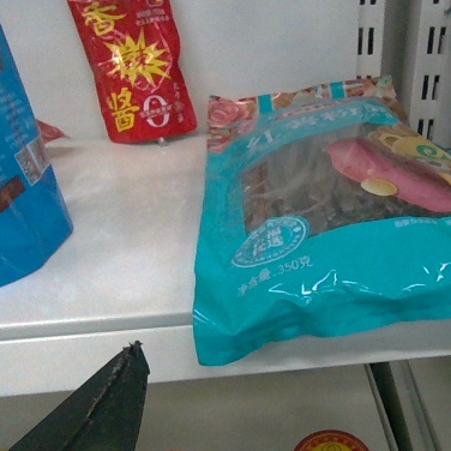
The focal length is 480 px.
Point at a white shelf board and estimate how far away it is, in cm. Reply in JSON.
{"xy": [115, 287], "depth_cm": 26.6}
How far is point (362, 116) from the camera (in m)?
0.376
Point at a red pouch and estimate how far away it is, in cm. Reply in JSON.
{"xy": [124, 14], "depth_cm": 45.5}
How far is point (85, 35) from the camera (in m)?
0.459
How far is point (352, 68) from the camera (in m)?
0.524
